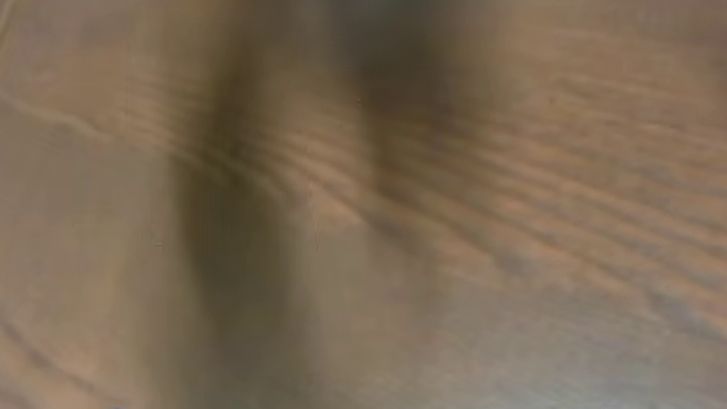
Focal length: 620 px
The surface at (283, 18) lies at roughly 0.469 meters from the camera.
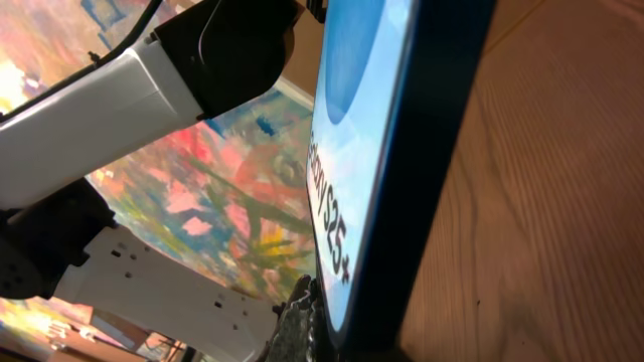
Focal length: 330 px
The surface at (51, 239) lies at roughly 0.261 meters from the camera.
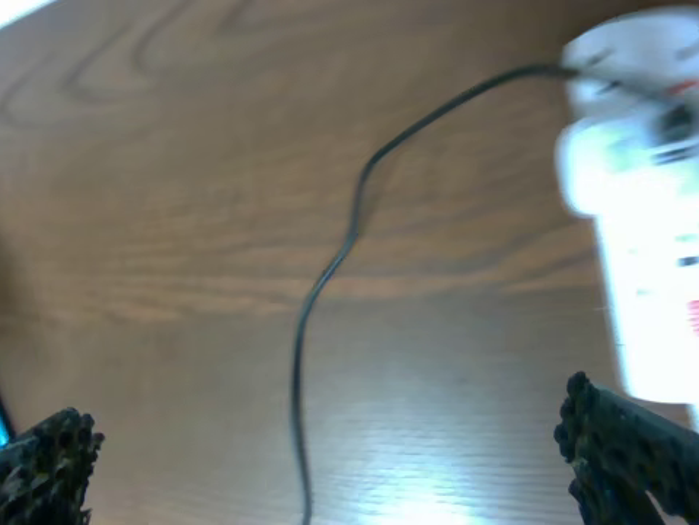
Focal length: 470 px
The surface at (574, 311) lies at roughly 0.299 meters from the camera.
